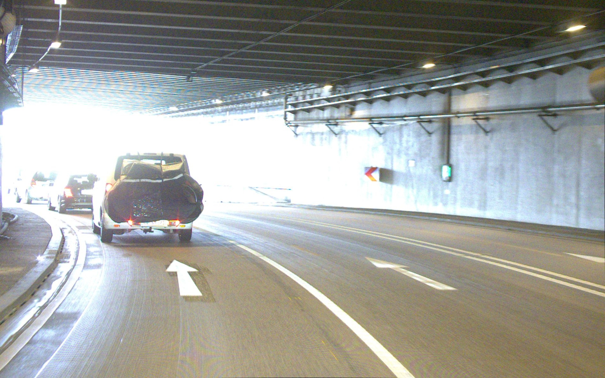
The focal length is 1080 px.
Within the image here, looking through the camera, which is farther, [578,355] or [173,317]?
[173,317]

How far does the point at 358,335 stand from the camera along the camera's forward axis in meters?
10.0

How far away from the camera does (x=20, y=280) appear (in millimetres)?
13922

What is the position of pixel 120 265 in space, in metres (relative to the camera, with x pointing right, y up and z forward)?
(-2.82, -1.25, 16.90)

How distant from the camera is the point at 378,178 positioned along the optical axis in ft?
127

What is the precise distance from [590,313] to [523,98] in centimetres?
1873

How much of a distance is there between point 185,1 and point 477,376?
15517mm

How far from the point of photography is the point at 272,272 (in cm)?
1593

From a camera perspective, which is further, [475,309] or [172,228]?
[172,228]

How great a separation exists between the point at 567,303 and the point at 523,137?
17629 millimetres

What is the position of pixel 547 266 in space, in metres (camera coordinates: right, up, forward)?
(3.82, -1.24, 16.68)

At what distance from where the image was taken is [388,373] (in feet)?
26.8

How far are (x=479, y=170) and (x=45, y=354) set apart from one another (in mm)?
24490

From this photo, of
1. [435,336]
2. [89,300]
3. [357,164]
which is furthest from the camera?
[357,164]

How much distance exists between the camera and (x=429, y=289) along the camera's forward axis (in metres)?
13.7

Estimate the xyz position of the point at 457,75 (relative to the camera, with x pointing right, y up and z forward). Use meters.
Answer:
(4.91, 3.40, 33.77)

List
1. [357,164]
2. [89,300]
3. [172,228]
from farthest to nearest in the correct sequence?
[357,164]
[172,228]
[89,300]

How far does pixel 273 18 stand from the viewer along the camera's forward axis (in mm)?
24787

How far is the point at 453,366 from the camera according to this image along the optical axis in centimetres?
850

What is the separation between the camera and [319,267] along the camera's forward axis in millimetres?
16593

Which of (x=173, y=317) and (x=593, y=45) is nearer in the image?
(x=173, y=317)

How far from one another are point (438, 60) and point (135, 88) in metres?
22.5

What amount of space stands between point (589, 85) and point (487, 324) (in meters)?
16.5
